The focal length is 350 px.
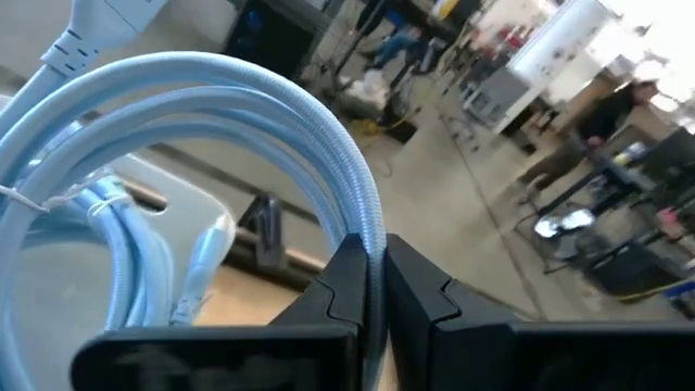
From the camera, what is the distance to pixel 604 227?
10.844 ft

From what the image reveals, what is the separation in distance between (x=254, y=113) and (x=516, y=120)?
5523 millimetres

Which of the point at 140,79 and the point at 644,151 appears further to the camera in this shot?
the point at 644,151

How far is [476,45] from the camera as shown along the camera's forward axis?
4.665m

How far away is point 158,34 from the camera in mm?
2254

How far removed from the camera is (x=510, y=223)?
11.461 ft

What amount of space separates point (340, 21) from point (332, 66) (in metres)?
0.396

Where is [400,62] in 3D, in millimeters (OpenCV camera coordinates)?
(521, -1244, 3288)

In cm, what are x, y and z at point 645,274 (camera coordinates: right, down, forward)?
(270.6, 70.5, 313.3)

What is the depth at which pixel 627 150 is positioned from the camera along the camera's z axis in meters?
3.222

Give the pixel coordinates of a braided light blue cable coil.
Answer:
(250, 109)

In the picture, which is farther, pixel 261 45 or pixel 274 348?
pixel 261 45

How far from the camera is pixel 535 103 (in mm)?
4813

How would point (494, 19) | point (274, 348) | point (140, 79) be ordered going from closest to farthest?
point (274, 348), point (140, 79), point (494, 19)

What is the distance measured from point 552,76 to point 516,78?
56.4 centimetres

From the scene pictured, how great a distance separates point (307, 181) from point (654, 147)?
13.323 ft

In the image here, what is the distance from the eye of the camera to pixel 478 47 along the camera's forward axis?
467.2cm

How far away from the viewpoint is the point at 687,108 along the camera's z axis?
3655 millimetres
